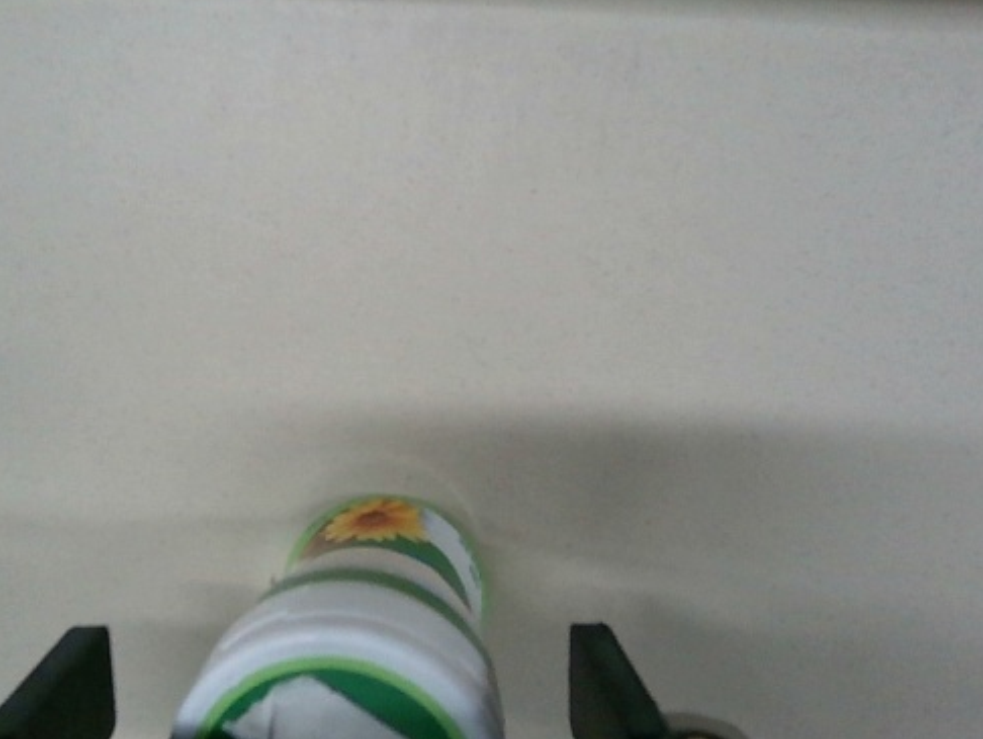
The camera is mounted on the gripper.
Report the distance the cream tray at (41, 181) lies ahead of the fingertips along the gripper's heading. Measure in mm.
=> about 57 millimetres
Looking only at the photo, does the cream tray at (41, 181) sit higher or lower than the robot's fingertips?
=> higher
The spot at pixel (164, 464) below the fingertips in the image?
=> no
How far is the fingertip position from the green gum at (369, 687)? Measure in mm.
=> about 38 millimetres
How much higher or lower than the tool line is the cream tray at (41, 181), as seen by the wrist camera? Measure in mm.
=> 94 millimetres up
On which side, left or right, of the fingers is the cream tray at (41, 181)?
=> left
